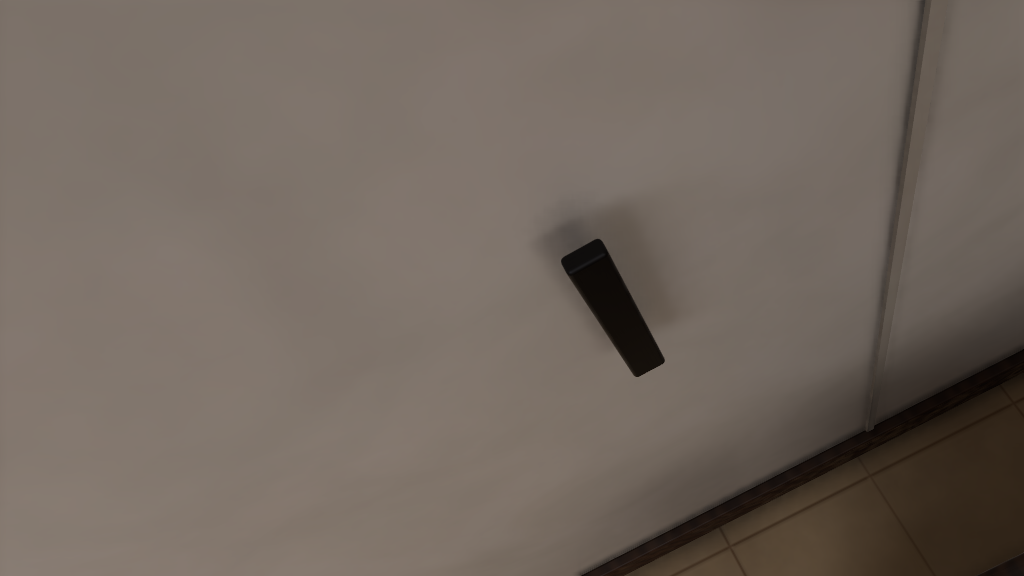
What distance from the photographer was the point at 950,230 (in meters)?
1.180

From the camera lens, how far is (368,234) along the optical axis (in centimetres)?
68.8

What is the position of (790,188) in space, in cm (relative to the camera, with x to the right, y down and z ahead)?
(28.5, -10.2, 90.2)

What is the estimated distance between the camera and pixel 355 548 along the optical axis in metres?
1.283

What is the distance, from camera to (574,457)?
4.390 ft

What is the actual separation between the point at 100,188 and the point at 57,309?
4.89 inches

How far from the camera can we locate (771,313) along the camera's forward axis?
117.0 cm

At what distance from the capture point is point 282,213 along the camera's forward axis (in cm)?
62.8

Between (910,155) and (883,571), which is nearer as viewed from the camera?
(910,155)

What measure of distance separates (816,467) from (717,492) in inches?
9.58

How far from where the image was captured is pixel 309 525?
1.138 m

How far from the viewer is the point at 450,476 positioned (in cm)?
119.5

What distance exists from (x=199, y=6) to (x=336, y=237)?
0.236 metres

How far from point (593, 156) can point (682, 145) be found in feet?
0.296

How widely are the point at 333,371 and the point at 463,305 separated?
0.456 ft

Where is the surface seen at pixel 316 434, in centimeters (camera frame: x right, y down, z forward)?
(-20.7, 15.5, 93.4)

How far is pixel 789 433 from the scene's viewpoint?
1746mm

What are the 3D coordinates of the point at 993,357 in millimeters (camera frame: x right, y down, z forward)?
(1042, 150, 1910)

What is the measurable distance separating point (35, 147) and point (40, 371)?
23.5cm

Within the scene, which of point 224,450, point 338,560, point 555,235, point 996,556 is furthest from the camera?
point 996,556

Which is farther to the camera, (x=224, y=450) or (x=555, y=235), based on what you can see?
(x=224, y=450)

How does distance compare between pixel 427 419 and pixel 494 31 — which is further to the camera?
pixel 427 419

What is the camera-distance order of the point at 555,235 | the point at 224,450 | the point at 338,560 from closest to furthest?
1. the point at 555,235
2. the point at 224,450
3. the point at 338,560
